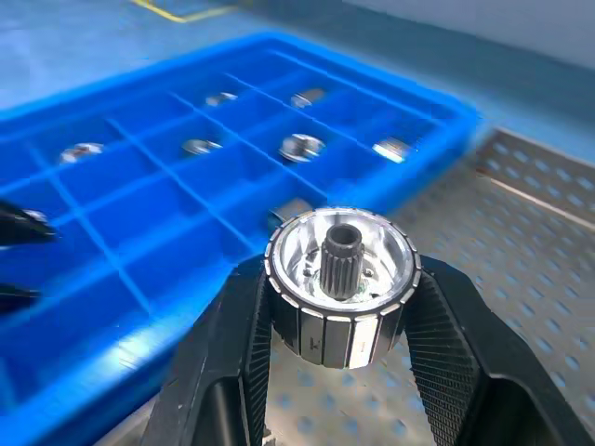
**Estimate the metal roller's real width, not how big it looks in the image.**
0.031 meters

